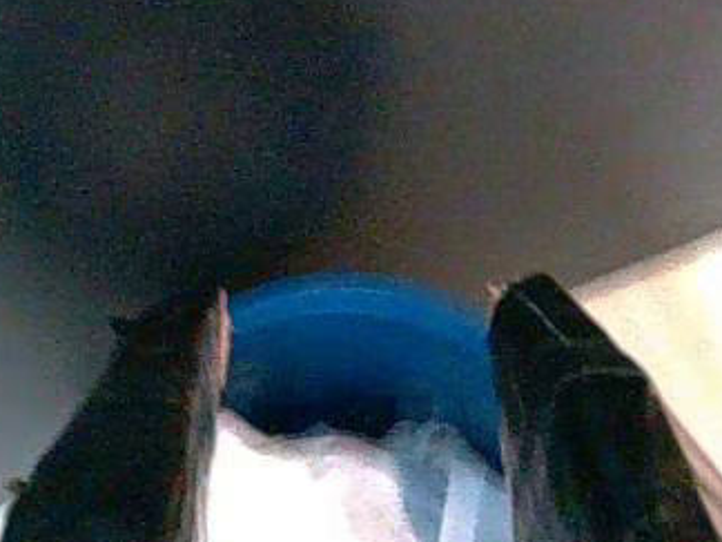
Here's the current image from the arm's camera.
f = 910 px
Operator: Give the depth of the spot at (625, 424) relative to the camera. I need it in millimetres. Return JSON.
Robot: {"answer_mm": 77}
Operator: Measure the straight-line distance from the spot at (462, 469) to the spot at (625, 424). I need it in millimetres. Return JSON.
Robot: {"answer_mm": 431}
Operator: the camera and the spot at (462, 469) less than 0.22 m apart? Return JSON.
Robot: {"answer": false}
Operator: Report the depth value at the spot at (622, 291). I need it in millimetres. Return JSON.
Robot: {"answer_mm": 718}
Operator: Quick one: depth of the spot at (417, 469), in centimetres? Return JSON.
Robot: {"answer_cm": 50.6}
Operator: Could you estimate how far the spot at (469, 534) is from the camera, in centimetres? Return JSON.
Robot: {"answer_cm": 47.9}
